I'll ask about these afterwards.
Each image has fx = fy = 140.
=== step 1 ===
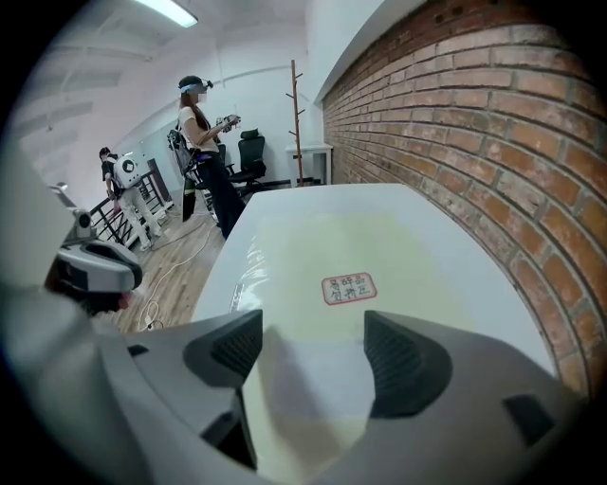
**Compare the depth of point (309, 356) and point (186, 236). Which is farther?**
point (186, 236)

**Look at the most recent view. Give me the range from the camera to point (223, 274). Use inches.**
9 inches

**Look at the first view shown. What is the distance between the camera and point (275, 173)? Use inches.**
102 inches

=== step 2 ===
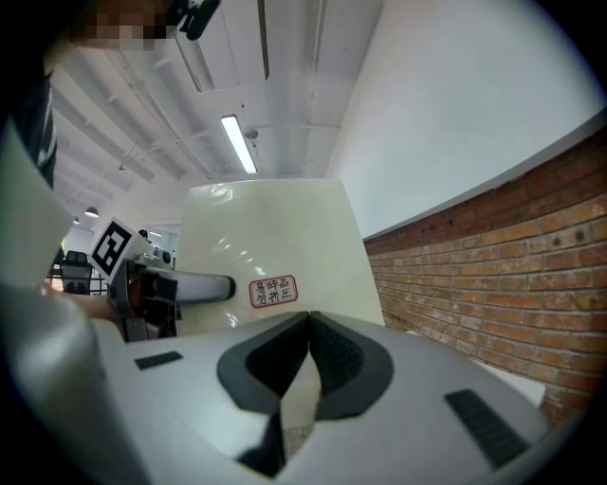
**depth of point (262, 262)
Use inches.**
6 inches

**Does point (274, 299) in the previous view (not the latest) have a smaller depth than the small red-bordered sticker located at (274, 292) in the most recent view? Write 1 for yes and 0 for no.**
0

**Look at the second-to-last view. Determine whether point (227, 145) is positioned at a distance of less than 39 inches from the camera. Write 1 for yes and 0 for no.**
0

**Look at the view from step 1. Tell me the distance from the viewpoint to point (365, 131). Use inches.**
29 inches

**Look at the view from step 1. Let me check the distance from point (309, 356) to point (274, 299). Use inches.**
3 inches

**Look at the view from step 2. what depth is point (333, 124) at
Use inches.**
66 inches

